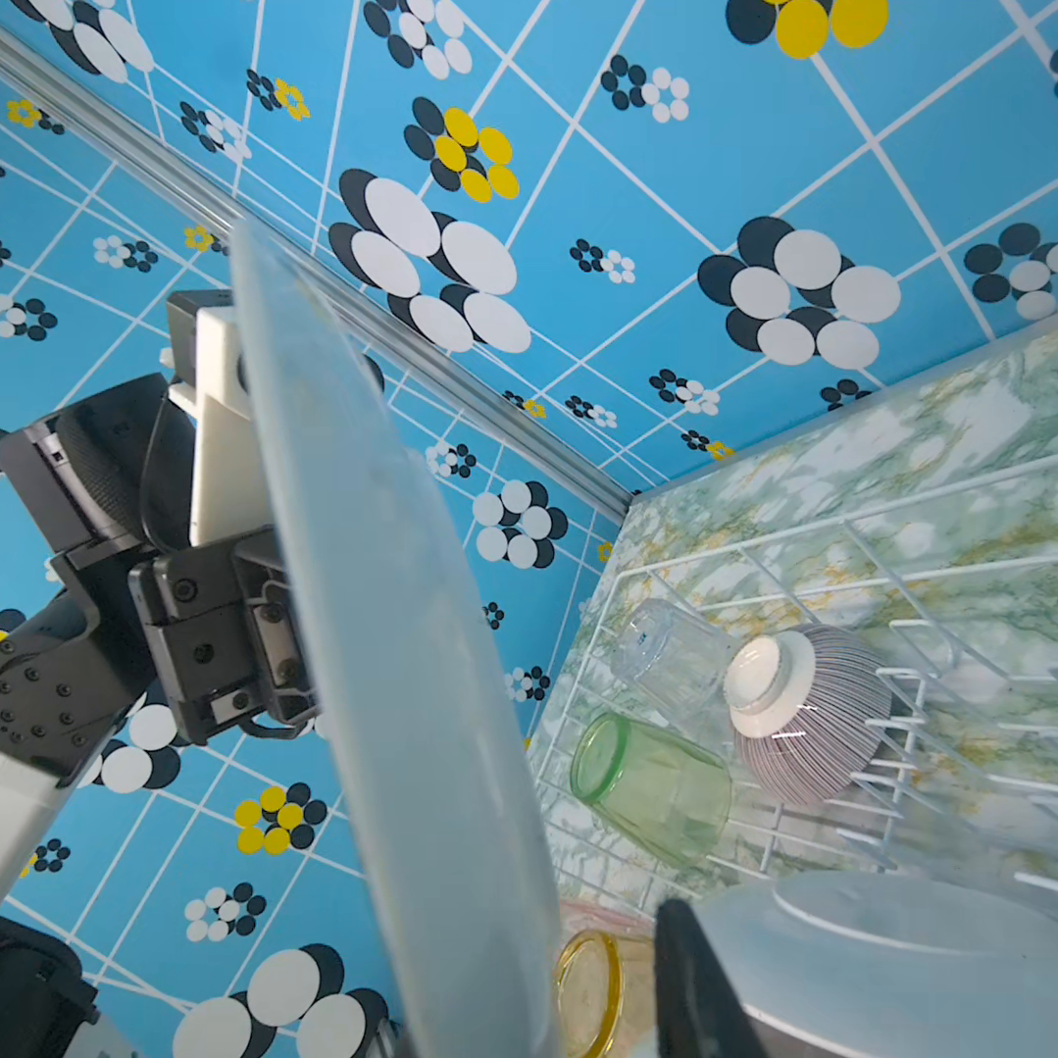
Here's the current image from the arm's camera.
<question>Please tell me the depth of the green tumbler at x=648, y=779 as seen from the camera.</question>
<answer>Approximately 44cm.</answer>
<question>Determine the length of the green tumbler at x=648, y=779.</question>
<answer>Best guess, 11cm.</answer>
